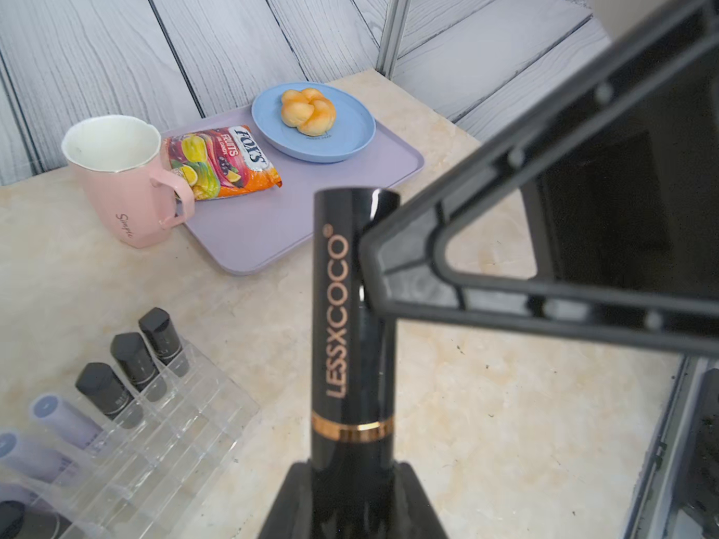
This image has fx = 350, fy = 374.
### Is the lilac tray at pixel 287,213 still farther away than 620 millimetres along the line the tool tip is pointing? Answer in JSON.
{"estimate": false}

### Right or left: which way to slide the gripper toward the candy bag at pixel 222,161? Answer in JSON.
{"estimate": "left"}

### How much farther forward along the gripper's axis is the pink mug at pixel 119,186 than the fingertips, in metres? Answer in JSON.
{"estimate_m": 0.256}

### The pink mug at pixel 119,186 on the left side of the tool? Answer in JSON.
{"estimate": true}

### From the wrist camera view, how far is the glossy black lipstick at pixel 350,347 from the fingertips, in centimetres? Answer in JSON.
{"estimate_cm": 4.1}

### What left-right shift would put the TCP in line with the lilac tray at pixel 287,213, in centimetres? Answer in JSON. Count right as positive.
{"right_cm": -6.7}

